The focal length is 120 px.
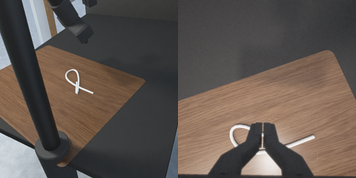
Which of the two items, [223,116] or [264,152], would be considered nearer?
[264,152]

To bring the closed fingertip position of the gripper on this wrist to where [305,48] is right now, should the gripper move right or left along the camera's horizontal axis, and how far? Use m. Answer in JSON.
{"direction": "right", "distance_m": 0.097}

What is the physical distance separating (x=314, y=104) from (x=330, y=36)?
0.171m

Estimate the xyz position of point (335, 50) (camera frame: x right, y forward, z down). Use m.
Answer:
(0.162, 0.273, -0.091)

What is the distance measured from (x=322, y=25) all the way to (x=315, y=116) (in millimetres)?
220

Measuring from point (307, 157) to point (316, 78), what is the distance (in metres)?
0.170

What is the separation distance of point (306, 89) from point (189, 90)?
0.929 feet

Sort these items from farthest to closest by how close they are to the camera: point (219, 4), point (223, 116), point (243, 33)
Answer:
1. point (219, 4)
2. point (243, 33)
3. point (223, 116)

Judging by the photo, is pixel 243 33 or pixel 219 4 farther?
pixel 219 4

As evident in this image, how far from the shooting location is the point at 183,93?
0.288m

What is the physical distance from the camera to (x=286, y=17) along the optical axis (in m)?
0.297

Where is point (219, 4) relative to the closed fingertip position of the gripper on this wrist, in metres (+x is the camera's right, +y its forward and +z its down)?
(-0.127, 0.209, -0.273)

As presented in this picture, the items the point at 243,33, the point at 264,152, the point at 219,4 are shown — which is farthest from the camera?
the point at 219,4

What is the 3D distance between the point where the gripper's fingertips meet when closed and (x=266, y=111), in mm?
153

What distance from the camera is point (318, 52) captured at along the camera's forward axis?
275mm

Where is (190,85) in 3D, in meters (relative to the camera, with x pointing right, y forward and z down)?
(-0.192, 0.290, -0.009)

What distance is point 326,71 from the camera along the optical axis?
0.874 feet

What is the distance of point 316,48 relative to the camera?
278 millimetres

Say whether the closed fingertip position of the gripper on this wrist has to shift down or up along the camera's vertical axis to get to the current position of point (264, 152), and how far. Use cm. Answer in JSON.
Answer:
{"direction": "down", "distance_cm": 9.5}

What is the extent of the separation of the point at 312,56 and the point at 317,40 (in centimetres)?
4.3

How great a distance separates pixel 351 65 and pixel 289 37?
0.517ft

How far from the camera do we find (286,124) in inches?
10.06

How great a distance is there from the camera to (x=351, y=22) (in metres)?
0.280

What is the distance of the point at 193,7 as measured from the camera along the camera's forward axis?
12.83 inches

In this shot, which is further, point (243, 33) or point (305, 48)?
point (243, 33)

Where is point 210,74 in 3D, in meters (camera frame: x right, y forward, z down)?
(-0.141, 0.290, -0.037)

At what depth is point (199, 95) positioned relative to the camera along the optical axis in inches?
11.15
